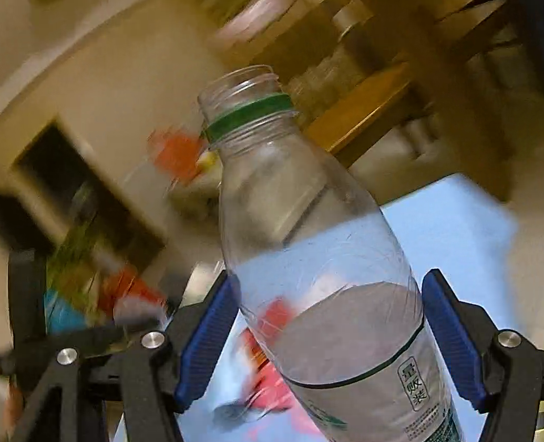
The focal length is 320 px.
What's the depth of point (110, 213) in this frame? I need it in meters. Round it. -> 3.6
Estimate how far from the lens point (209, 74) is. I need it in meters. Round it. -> 3.8
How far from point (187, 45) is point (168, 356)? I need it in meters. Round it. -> 4.3
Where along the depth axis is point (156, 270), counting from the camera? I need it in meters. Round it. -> 3.2
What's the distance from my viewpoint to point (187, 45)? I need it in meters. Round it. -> 3.6
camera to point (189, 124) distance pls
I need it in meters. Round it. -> 3.7
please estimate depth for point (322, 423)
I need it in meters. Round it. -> 0.1
